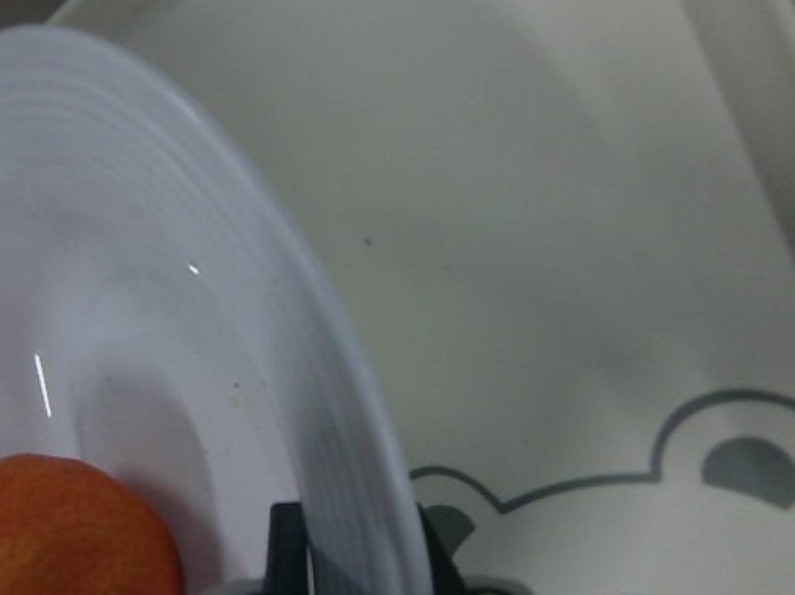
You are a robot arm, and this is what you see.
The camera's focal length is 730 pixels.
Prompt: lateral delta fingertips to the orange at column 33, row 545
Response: left: 7.0 cm

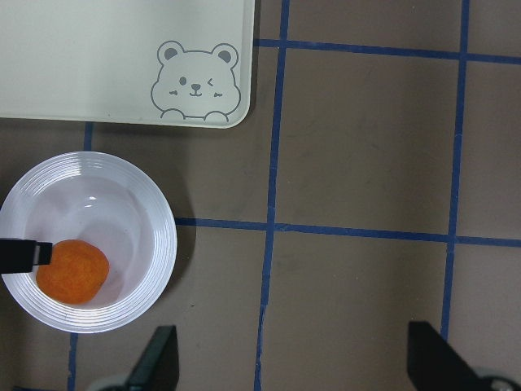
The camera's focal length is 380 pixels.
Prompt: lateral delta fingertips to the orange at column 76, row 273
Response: left: 22.3 cm

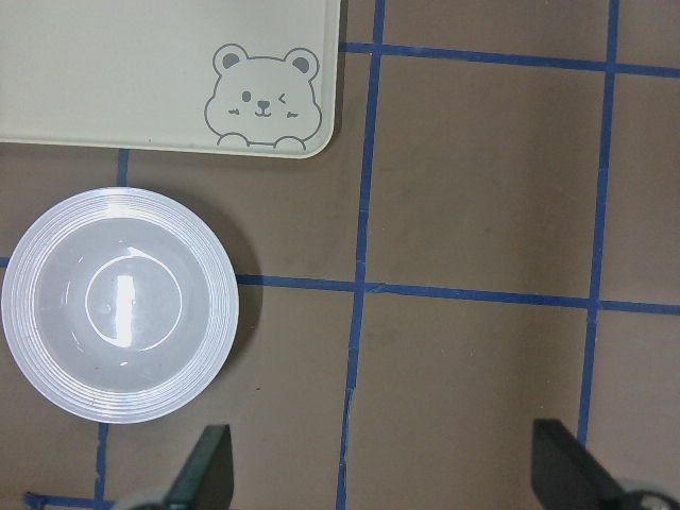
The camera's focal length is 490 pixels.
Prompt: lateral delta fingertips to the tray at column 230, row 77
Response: left: 12.4 cm

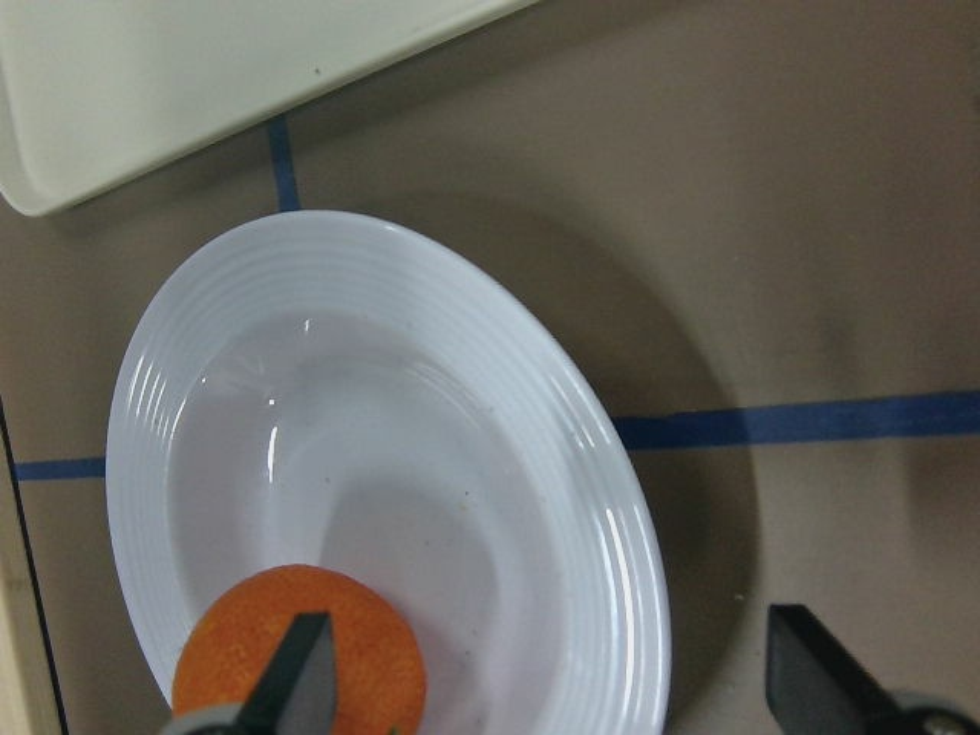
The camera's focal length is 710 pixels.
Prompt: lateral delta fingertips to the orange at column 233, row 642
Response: left: 8.8 cm

